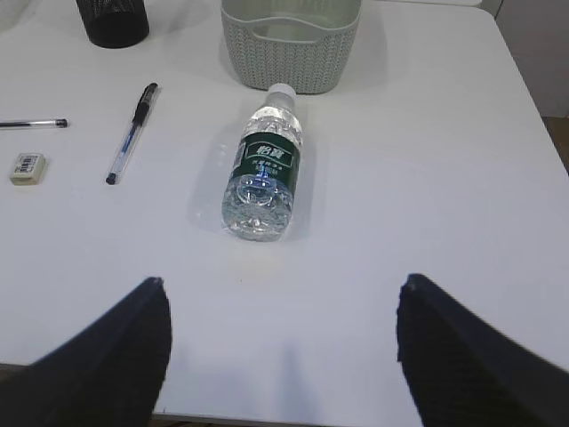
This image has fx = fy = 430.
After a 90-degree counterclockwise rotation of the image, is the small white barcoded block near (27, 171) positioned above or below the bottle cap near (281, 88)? Below.
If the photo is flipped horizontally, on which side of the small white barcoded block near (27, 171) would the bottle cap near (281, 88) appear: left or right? Left.
